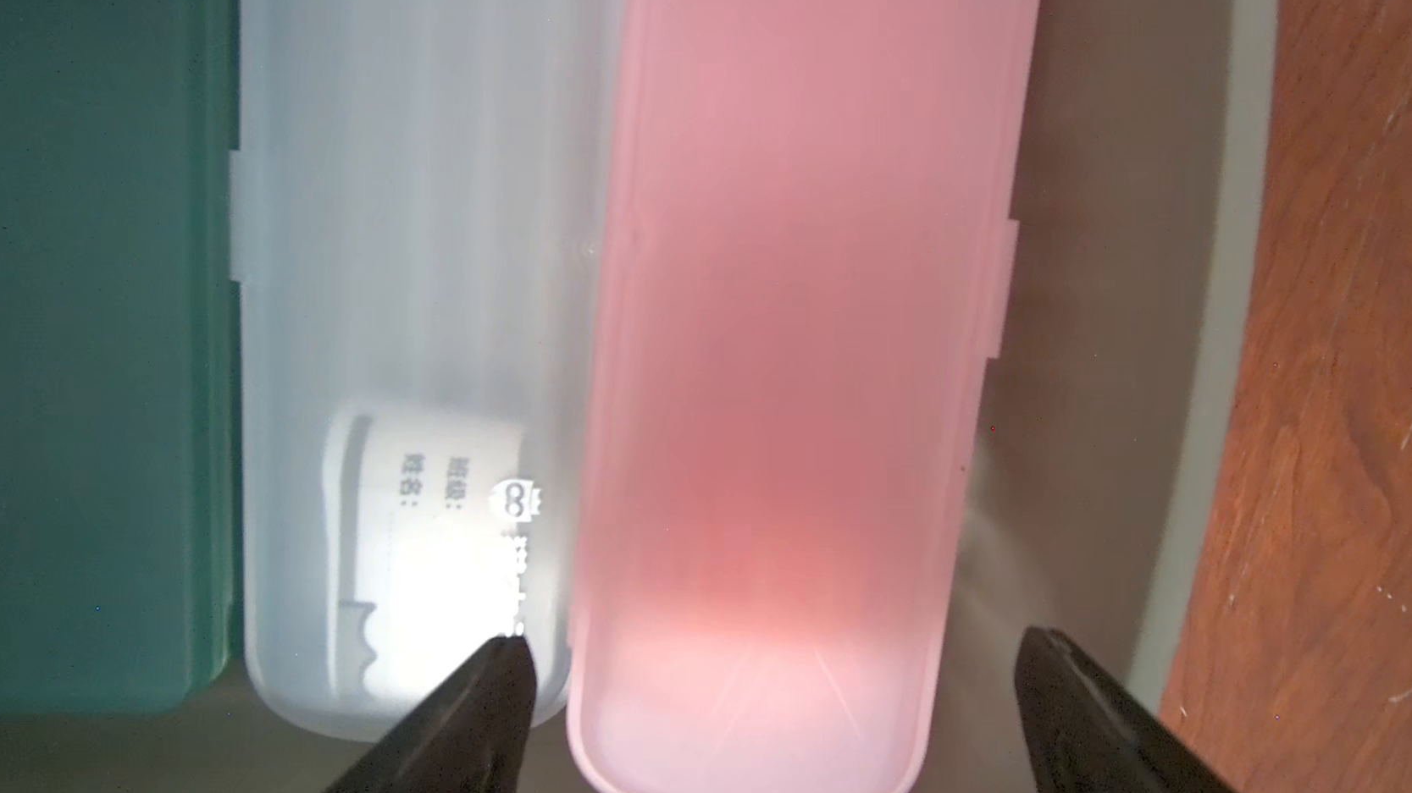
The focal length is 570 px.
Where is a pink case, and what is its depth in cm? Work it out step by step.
Position in the image: (808, 250)
Edges: (600, 311), (995, 348)
Size in pixels = sqrt((995 - 600)^2 + (348 - 311)^2) = 397 px
Actual size ≈ 7.4 cm
Distance from the camera = focal length * actual size / size in pixels = 570 * 7.4 / 397 = 10.6 cm
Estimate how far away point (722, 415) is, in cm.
10.7
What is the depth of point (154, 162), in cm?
11.1
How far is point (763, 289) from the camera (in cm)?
10.5
